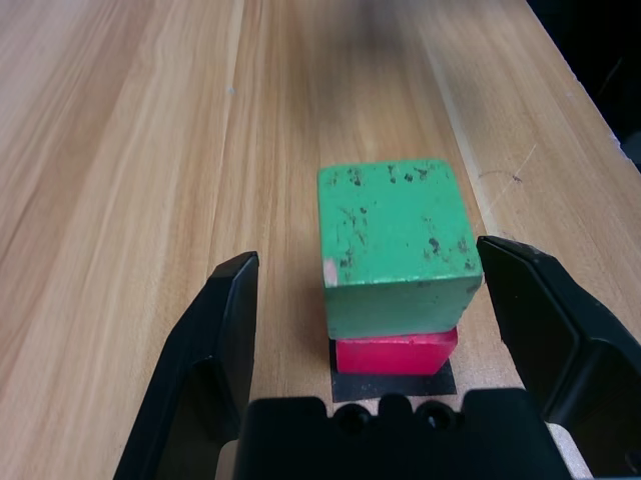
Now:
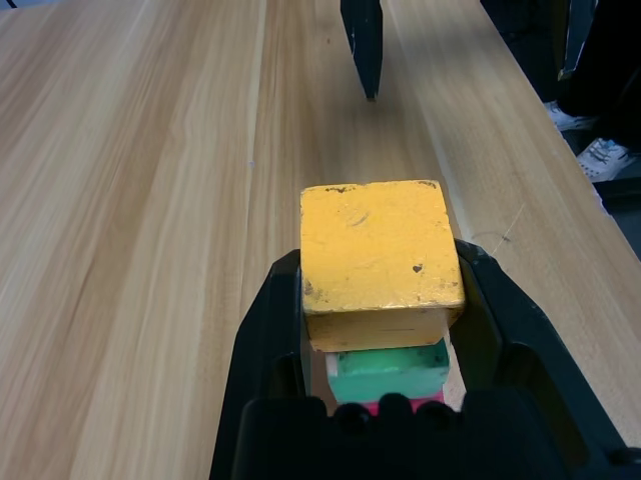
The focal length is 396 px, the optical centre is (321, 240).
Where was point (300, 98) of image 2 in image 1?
[289, 27]
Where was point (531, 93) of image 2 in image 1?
[543, 34]
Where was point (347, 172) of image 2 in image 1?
[339, 105]
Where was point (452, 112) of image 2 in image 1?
[457, 49]
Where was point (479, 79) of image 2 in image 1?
[487, 17]
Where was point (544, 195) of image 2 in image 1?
[558, 136]
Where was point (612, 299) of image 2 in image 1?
[633, 245]
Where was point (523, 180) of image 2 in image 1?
[535, 120]
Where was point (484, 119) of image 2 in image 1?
[492, 57]
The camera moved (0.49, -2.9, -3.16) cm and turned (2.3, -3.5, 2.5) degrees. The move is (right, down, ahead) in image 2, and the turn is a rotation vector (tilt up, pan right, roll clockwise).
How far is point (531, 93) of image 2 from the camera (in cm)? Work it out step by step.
In image 1: (543, 34)
Lens distortion: small
Without the rotation = (543, 34) rotated by (-2.3, 3.5, -2.5) degrees = (562, 37)
Shift in y = 37 - 93 = -56 px
Pixels from centre = 37 - 240 = -203 px
Depth = (focal length * move down - pixels from centre * move ahead) / shift = (396 * (-2.9) - (-203) * (-3.16)) / (-56) = (-1148.4 - 641.48) / (-56) = -1789.88 / (-56) = 32.0 cm
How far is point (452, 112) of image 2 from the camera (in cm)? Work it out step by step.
In image 1: (457, 49)
Lens distortion: small
Without the rotation = (457, 49) rotated by (-2.3, 3.5, -2.5) degrees = (474, 58)
Shift in y = 58 - 112 = -54 px
Pixels from centre = 58 - 240 = -182 px
Depth = (focal length * move down - pixels from centre * move ahead) / shift = (396 * (-2.9) - (-182) * (-3.16)) / (-54) = (-1148.4 - 575.12) / (-54) = -1723.52 / (-54) = 31.9 cm
